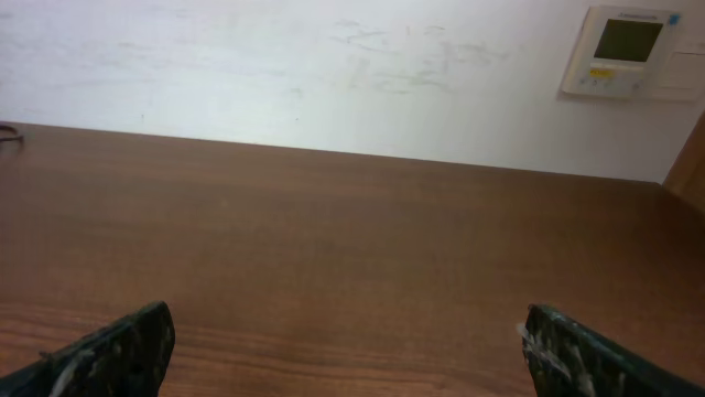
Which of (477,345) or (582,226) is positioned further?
(582,226)

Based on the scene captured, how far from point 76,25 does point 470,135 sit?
0.65 meters

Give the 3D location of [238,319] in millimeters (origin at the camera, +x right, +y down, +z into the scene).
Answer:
(-94, 103, 301)

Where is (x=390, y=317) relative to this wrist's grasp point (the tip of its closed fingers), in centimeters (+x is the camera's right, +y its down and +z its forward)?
(3.7, 7.2, 22.3)

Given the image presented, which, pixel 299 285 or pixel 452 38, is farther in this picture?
pixel 452 38

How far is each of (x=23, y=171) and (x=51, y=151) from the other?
0.214ft

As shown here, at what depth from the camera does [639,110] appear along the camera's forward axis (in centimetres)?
57.7

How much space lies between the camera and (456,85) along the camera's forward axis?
0.57 m

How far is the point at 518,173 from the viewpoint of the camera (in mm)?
619

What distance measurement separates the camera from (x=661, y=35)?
0.52 m

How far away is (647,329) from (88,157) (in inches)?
28.49

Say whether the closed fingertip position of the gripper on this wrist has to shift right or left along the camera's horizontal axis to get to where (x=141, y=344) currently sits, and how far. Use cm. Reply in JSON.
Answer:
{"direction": "left", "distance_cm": 4.7}

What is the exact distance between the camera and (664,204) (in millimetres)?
566

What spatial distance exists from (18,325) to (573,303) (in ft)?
1.59

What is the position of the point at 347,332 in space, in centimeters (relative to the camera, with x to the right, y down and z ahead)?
(-0.2, 11.3, 29.9)

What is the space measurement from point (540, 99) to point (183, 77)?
57.7 centimetres

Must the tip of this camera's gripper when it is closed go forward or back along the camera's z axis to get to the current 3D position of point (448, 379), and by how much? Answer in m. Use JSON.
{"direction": "forward", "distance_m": 0.175}

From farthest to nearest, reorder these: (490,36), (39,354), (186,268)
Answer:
(490,36), (186,268), (39,354)

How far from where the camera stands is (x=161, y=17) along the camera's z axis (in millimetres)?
530

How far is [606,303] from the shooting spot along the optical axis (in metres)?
0.35

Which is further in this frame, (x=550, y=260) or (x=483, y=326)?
(x=550, y=260)

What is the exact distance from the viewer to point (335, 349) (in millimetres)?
285

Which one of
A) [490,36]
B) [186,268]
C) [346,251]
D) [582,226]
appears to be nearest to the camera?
[186,268]

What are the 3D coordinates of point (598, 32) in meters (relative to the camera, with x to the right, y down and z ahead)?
(0.364, -0.240, 0.517)

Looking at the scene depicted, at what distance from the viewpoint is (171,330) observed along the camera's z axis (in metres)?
0.10

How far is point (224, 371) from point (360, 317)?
0.385ft

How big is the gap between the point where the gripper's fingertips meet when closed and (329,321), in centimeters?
22.5
